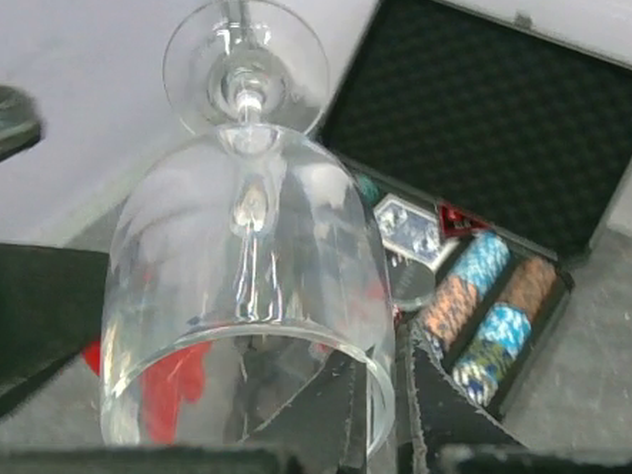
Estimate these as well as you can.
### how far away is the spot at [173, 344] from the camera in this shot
It's about 117mm away.

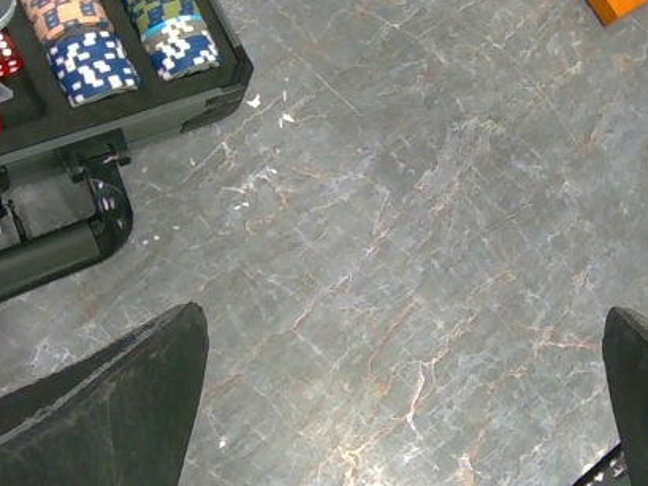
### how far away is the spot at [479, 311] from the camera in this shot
It's about 495mm away.

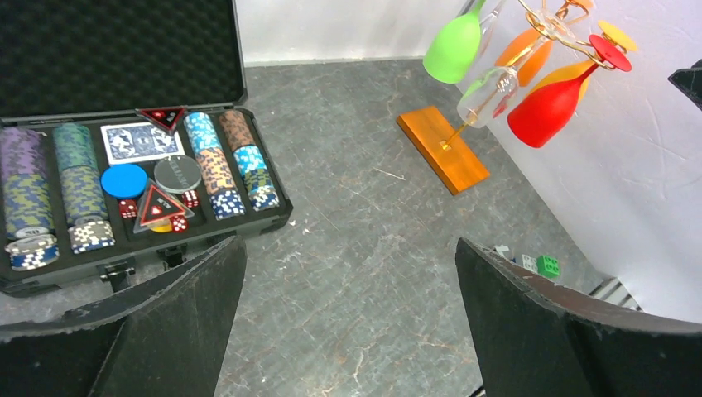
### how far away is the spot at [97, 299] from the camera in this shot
It's about 420mm away.

